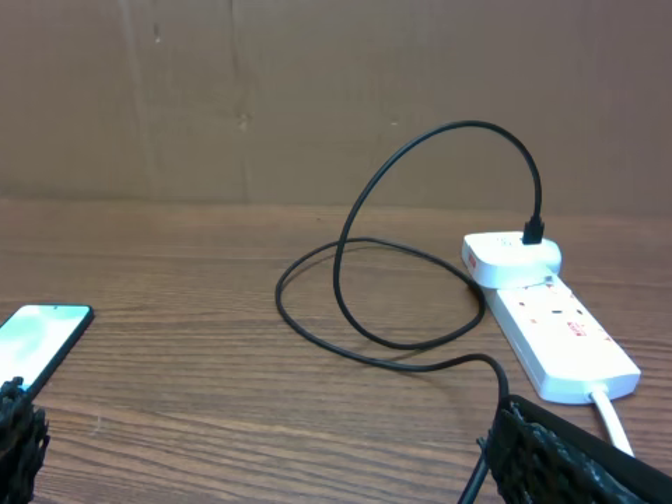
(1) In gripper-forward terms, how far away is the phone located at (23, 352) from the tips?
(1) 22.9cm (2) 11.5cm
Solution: (1) 22.9cm
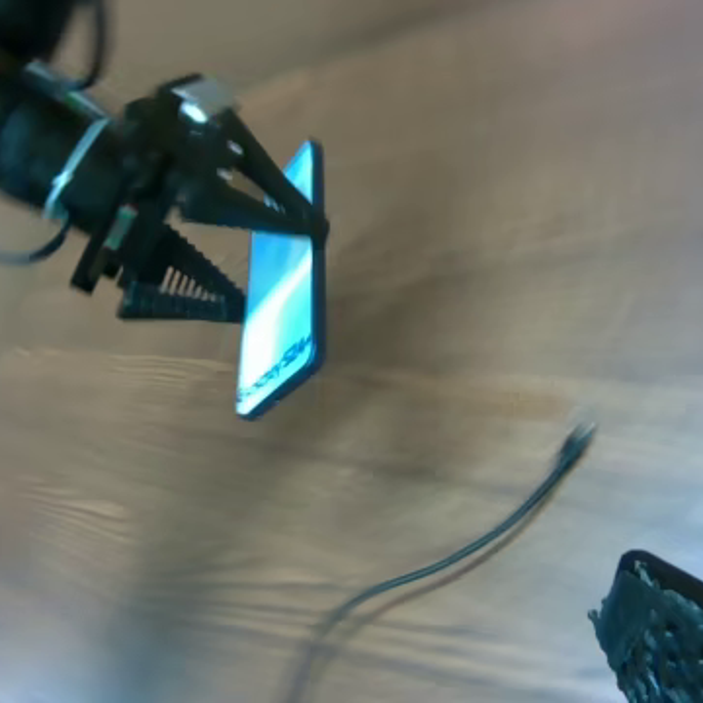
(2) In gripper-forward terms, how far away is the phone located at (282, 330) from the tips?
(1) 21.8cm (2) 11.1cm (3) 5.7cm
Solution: (1) 21.8cm
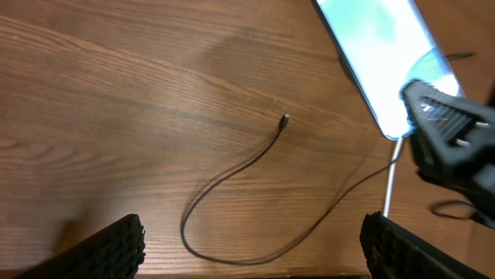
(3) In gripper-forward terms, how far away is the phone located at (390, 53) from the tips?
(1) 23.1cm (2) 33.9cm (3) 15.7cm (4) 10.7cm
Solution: (3) 15.7cm
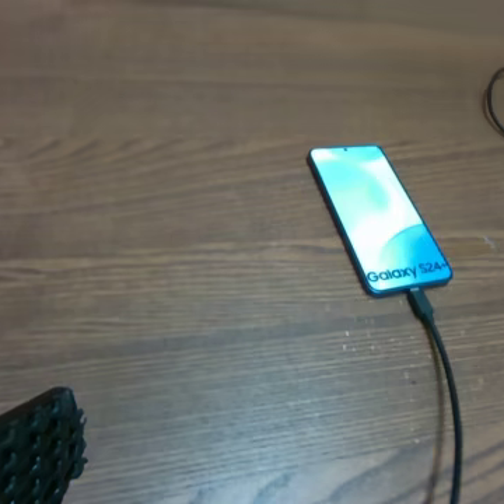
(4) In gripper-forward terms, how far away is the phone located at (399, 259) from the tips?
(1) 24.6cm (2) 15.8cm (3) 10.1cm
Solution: (1) 24.6cm
